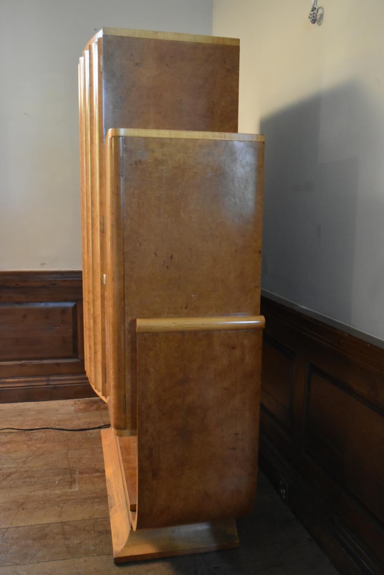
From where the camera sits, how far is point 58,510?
1.93 metres

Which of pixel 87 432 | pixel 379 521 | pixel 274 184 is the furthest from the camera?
pixel 87 432

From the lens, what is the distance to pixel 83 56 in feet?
6.07

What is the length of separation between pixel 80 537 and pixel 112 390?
2.26 ft

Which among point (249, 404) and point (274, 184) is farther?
point (274, 184)

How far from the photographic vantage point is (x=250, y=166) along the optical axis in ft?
4.70

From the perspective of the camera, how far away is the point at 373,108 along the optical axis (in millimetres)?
1448

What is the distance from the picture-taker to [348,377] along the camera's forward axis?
1.57 metres

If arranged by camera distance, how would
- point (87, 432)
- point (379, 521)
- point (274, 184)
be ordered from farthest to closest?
point (87, 432), point (274, 184), point (379, 521)

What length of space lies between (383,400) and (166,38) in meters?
1.31

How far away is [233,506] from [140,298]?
750 millimetres

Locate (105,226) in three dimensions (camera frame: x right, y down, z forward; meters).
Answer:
(-0.26, -0.19, 1.48)

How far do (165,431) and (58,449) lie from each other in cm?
117

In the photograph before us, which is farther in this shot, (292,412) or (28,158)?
(28,158)

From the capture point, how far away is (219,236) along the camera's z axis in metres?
1.45

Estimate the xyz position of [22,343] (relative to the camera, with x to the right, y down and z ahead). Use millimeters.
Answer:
(-1043, 343, 2992)

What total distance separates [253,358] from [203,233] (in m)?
0.41

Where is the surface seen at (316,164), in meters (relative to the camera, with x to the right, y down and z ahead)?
(0.46, -0.45, 1.79)

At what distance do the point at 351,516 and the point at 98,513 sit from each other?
0.96 metres

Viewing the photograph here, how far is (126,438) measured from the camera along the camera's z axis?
2.22 metres

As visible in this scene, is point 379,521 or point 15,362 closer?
point 379,521

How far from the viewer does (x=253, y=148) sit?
1.42 meters

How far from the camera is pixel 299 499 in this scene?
1878 mm
